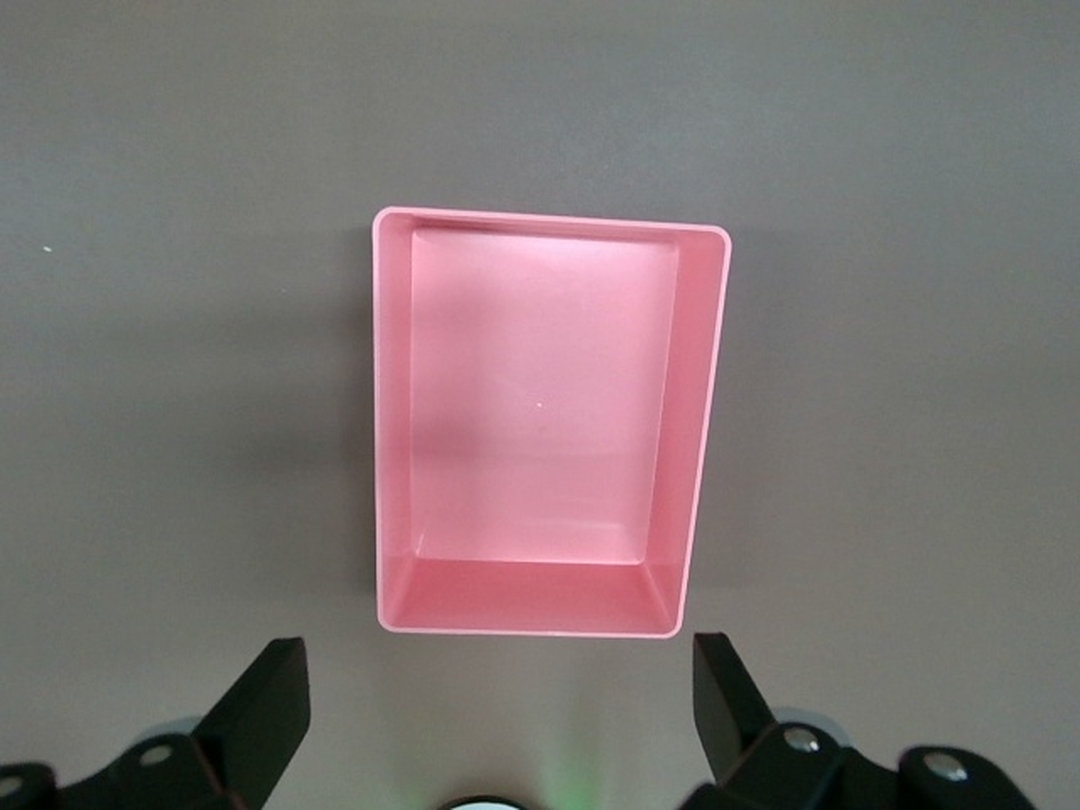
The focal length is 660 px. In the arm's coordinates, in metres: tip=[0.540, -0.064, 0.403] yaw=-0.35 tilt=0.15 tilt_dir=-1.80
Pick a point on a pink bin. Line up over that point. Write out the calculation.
Pink bin: at (545, 345)
Going straight down, the gripper lands at: (517, 354)
Offset right in the picture ≈ 0.024 m
Offset up in the picture ≈ 0.008 m
Picture right, in the arm's axes = (cos(yaw), sin(yaw)) = (cos(-0.35), sin(-0.35)) = (0.939, -0.343)
Picture up, in the arm's axes = (-sin(yaw), cos(yaw)) = (0.343, 0.939)
Move = offset right × picture right + offset up × picture up = 0.024 × (0.939, -0.343) + 0.008 × (0.343, 0.939) = (0.025, -0.001) m
Goal = tip + move = (0.540, -0.064) + (0.025, -0.001) = (0.565, -0.065) m
Distance to move = √(0.025² + (-0.001)²) = 0.025 m
Lined up before moving (within 0.02 m)? 0.025 ≥ 0.02, so no
